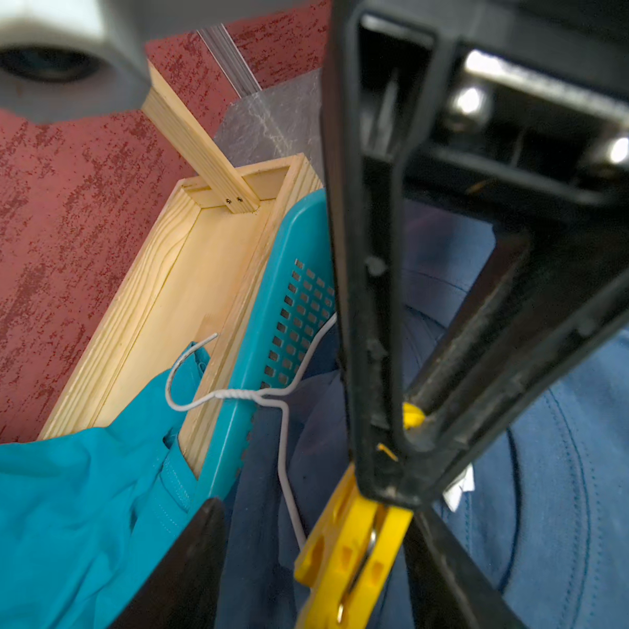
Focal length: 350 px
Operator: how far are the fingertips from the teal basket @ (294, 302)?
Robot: Around 7.6in
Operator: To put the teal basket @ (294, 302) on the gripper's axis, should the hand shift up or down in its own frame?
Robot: Down
